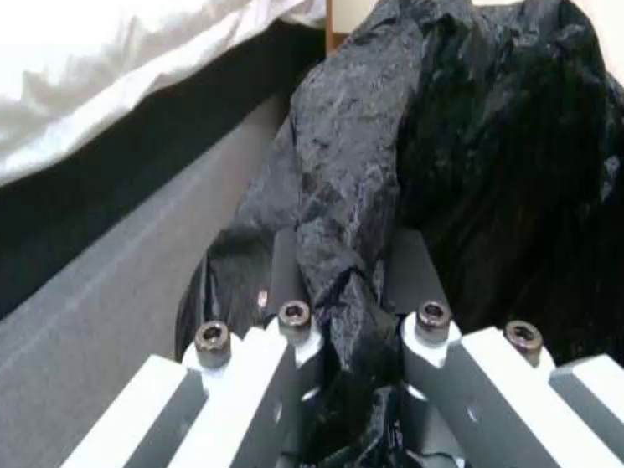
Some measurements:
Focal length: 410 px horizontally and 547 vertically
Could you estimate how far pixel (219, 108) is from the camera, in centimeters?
66.8 cm

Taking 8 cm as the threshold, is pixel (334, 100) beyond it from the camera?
yes

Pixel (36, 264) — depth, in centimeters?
41.5 cm

